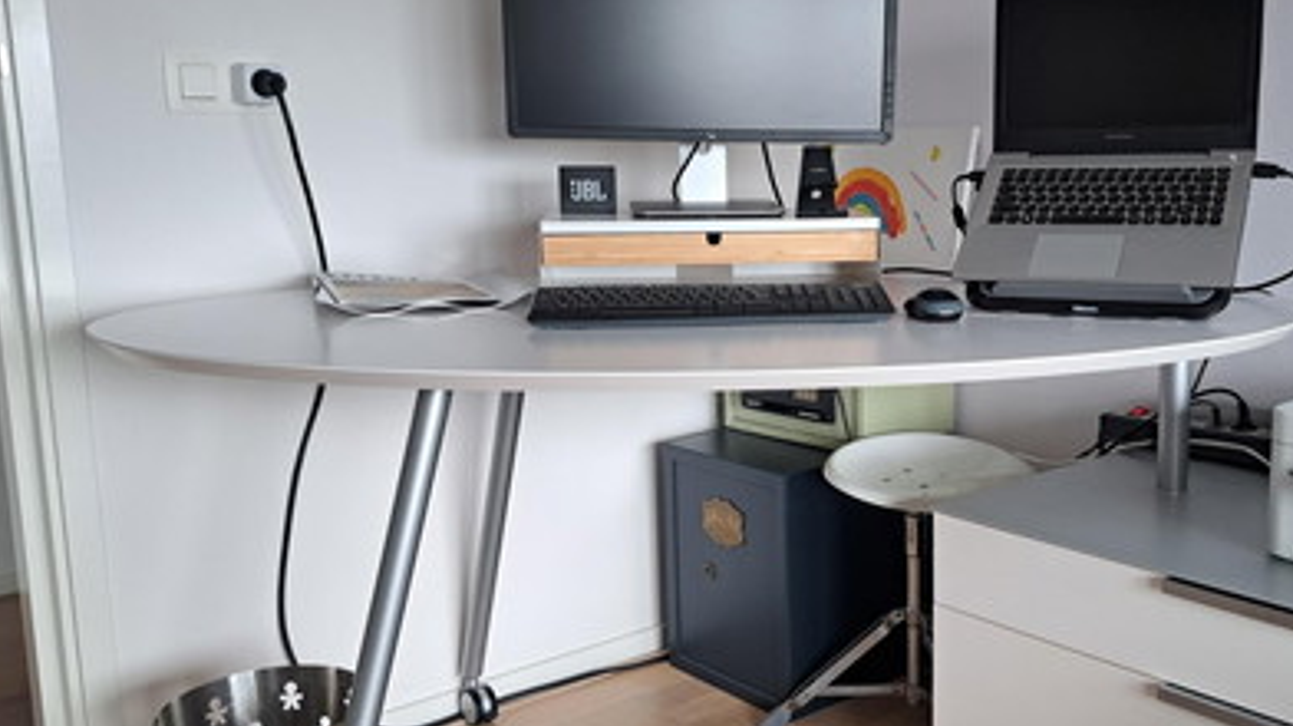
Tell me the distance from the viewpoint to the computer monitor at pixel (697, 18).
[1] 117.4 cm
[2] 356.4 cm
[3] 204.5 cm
3
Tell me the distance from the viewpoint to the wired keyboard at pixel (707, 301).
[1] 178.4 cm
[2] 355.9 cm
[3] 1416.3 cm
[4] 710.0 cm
1
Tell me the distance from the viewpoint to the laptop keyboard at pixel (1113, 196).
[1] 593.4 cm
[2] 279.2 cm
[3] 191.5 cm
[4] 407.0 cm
3
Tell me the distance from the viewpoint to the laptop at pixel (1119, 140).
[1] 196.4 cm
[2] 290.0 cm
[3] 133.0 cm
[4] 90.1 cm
1
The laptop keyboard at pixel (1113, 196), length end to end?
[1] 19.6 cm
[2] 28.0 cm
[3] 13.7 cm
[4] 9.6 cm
2
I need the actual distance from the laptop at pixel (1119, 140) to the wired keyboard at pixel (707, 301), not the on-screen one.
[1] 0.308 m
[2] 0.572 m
2
